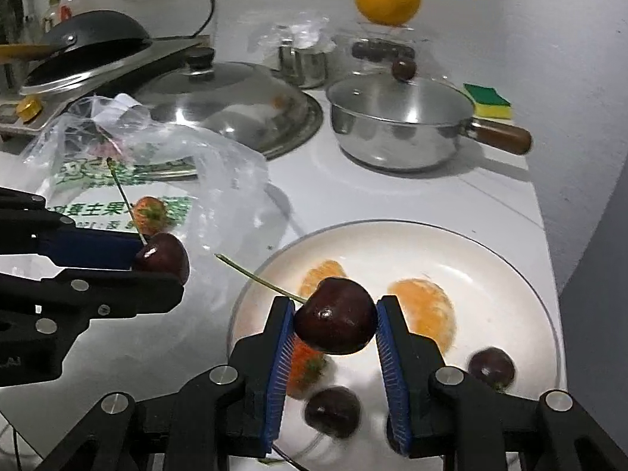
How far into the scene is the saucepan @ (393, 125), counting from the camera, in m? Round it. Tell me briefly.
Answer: 0.33 m from the camera.
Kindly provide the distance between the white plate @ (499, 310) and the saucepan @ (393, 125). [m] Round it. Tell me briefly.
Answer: Just about 0.19 m.
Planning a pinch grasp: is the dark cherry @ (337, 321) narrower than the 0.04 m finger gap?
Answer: yes
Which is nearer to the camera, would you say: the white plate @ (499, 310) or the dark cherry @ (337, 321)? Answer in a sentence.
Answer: The dark cherry is closer.
